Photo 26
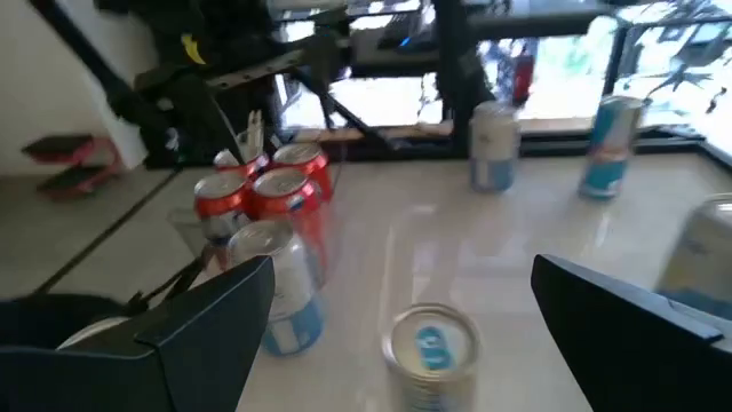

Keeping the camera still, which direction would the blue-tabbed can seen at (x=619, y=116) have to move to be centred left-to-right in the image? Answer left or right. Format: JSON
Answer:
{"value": "left"}
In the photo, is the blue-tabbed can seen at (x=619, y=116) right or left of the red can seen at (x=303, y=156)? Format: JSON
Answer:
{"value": "right"}
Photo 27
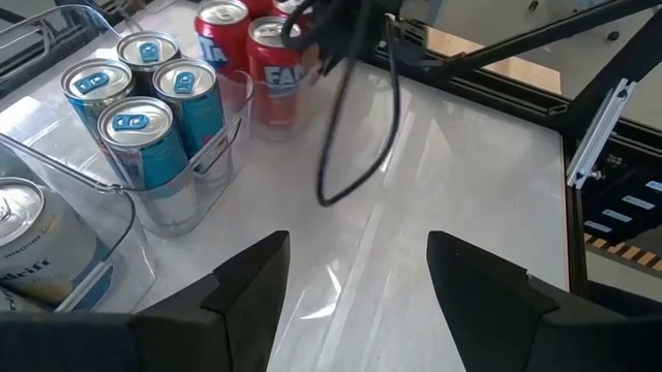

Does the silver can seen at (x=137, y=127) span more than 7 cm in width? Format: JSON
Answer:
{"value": false}
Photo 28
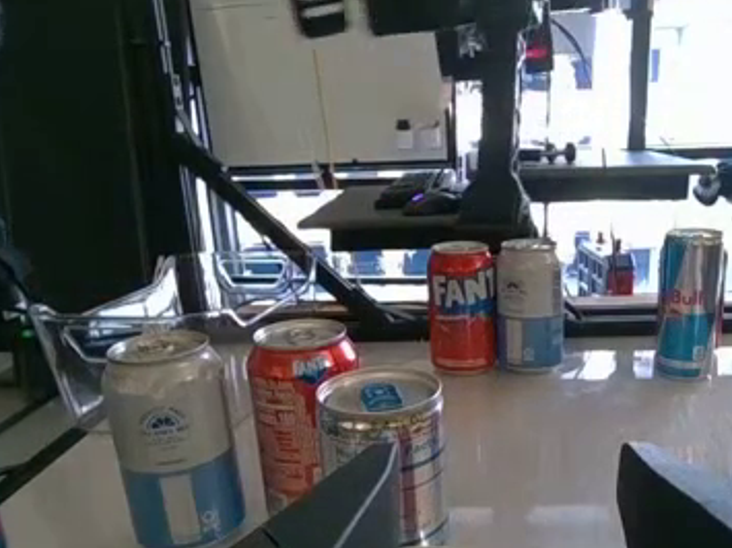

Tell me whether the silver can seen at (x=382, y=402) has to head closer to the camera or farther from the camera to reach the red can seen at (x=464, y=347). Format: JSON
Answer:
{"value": "farther"}
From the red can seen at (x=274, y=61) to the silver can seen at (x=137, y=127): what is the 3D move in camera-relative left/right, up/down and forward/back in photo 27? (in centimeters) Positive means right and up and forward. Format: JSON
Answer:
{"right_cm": -7.4, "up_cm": -8.8, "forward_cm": -11.3}
